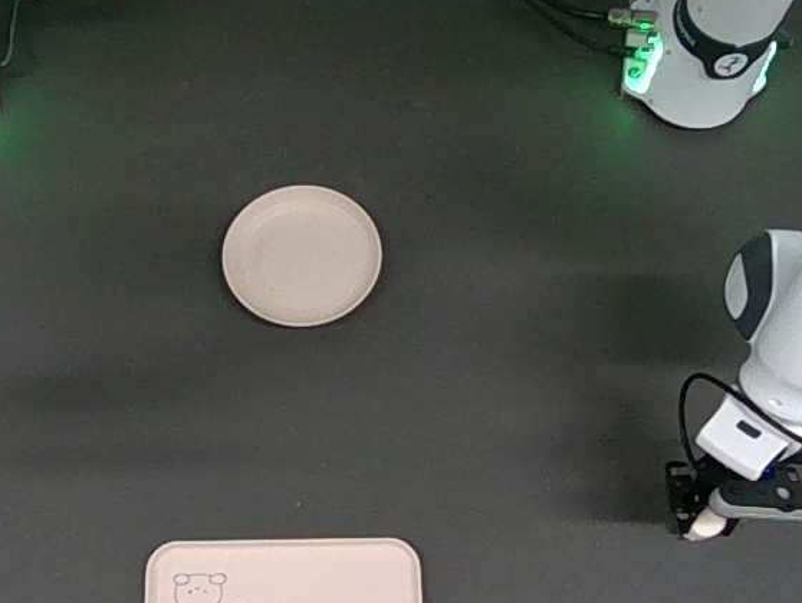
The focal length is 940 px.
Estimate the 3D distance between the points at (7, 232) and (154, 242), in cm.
19.3
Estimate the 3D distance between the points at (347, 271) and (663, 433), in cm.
42.1
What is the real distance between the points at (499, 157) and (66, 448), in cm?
66.5
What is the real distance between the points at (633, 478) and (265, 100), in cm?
67.9
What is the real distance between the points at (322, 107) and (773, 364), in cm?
68.5
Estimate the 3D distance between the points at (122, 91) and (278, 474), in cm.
58.6
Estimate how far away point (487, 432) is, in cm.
109.4
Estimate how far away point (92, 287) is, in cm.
118.3
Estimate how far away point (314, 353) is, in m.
1.14
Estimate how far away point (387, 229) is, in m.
1.19
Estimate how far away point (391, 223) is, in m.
1.20
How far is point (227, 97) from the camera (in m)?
1.27
